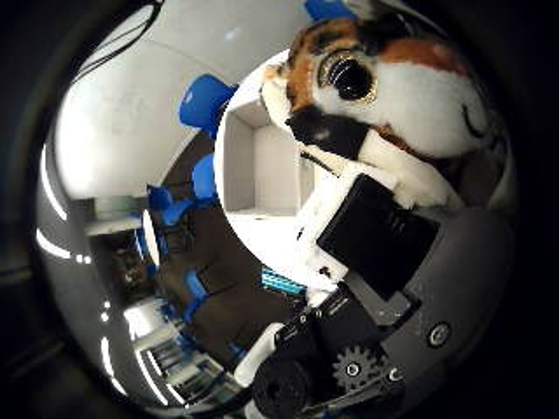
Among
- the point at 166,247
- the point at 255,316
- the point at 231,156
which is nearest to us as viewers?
the point at 231,156

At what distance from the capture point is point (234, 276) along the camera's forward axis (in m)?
1.80

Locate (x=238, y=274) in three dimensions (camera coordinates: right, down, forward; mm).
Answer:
(-561, 1005, 1758)

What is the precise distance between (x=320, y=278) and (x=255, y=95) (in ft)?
2.64

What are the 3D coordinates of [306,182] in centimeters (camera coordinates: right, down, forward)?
(7.5, -6.1, 32.2)

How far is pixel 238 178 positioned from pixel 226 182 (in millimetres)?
55

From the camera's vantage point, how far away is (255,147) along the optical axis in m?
0.48

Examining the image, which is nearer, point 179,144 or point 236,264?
point 236,264

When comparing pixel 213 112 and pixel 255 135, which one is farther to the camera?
pixel 213 112

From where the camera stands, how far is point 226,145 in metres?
0.36

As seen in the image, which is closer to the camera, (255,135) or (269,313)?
(255,135)

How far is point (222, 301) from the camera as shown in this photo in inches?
80.36

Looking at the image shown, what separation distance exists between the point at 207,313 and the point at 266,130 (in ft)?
13.07

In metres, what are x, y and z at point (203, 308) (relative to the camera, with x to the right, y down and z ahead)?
(-1.843, 2.563, 2.496)

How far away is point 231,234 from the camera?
5.742 ft

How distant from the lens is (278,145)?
17.23 inches

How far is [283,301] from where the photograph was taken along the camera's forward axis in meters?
1.46

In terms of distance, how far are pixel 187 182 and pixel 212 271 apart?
157.8 centimetres

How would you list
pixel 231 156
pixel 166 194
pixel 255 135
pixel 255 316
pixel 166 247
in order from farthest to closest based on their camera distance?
pixel 166 247 → pixel 255 316 → pixel 166 194 → pixel 255 135 → pixel 231 156

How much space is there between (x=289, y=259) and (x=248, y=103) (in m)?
0.53

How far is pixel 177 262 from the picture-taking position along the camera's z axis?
284.7cm

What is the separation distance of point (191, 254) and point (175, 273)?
1.77m

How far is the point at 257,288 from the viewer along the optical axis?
1620mm
